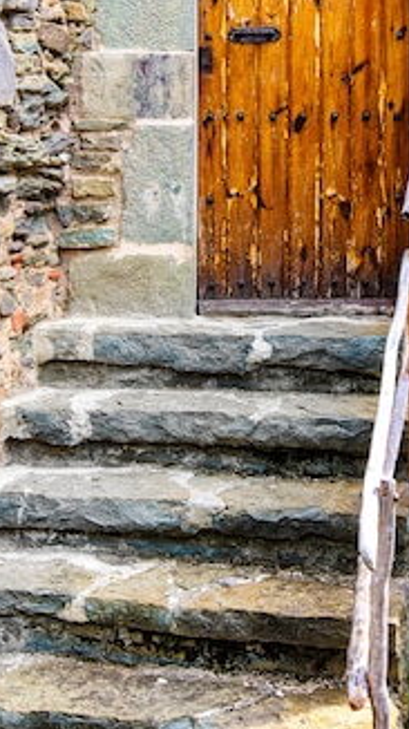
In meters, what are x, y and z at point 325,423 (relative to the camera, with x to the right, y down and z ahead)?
(0.44, 0.21, 4.92)

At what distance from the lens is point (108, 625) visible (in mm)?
4390

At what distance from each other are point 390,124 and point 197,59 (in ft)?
2.84

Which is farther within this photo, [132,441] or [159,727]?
[132,441]

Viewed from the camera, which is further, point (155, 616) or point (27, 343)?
point (27, 343)

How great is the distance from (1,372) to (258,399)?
1006mm

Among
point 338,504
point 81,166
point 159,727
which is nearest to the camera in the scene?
point 159,727

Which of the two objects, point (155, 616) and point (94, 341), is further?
point (94, 341)

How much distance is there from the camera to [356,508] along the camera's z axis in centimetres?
462

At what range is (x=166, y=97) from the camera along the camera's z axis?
5.56m

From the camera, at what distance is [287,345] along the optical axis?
529cm

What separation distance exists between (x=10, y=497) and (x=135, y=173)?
5.10ft

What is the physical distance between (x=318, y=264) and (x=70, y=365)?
1179 mm

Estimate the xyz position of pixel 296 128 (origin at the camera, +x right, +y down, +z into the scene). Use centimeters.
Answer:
(39, -101, 572)

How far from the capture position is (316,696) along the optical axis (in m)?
4.10

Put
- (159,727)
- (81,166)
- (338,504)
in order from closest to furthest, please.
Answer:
(159,727) → (338,504) → (81,166)

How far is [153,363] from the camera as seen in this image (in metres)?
5.39

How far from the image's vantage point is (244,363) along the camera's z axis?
5.31 metres

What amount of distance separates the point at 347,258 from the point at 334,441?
1.17m

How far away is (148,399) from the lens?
5240mm

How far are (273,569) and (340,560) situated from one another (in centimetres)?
23

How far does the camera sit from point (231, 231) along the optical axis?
583 cm

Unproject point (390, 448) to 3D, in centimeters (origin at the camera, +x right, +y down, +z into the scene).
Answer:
(52, 24, 383)
